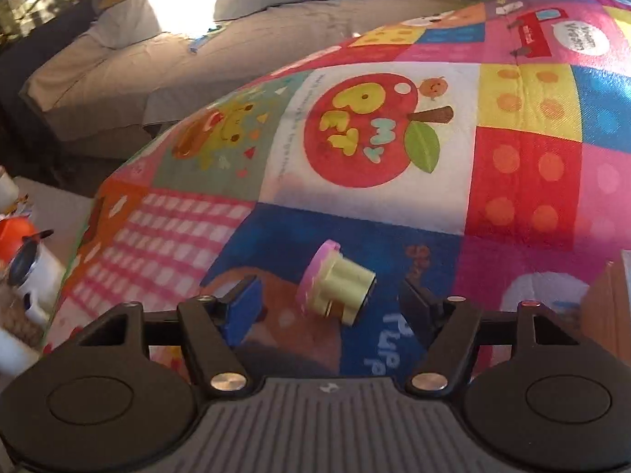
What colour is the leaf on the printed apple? Green
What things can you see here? A colourful patchwork mat, a small pink and yellow object, a black gripper, part of a brown box and a couch or bed in the background.
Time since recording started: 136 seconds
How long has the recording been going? 136 seconds
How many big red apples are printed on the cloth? One
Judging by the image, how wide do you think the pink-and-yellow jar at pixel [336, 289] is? approximately 1.7 in
